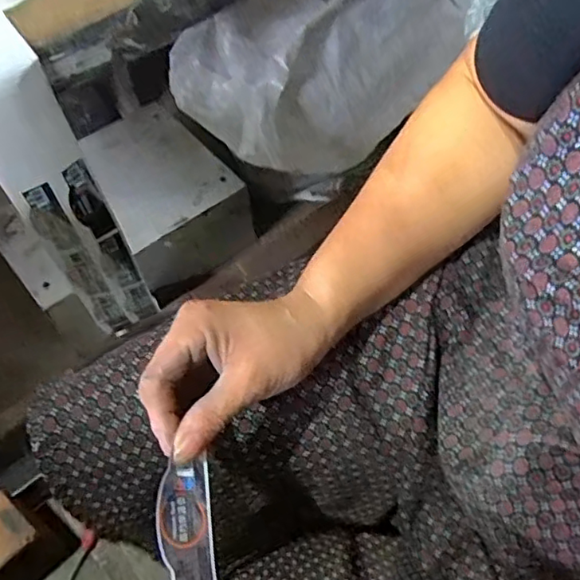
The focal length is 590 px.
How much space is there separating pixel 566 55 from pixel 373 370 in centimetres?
20.9

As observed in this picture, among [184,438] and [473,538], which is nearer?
[184,438]

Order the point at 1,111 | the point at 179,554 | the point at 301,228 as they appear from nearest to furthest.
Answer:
the point at 179,554 → the point at 1,111 → the point at 301,228

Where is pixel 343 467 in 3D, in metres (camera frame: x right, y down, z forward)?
(0.038, 0.125, 0.404)

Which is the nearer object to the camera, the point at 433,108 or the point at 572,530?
the point at 572,530

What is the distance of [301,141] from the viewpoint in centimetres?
83.9

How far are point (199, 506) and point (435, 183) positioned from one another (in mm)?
243

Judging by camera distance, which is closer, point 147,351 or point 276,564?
point 147,351

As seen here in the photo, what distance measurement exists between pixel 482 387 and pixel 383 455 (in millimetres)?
84

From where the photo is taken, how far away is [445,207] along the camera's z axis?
38.7 centimetres

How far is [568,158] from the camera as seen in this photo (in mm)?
258

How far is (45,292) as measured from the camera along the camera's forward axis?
91.2cm

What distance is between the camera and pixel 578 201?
9.90 inches

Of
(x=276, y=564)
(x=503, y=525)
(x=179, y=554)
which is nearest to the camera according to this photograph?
(x=179, y=554)

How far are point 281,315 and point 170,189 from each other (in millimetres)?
725

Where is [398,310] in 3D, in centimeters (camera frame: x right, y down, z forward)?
(7.5, 1.5, 40.4)

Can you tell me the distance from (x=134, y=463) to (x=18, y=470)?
46.7cm

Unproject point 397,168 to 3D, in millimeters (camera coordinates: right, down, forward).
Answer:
(70, -77, 390)

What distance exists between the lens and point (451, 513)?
40.2 centimetres

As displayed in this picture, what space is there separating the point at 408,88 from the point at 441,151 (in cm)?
57.7

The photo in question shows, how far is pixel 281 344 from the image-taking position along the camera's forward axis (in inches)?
13.07

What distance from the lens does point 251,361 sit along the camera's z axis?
1.053 feet

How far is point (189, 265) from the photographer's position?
1051mm
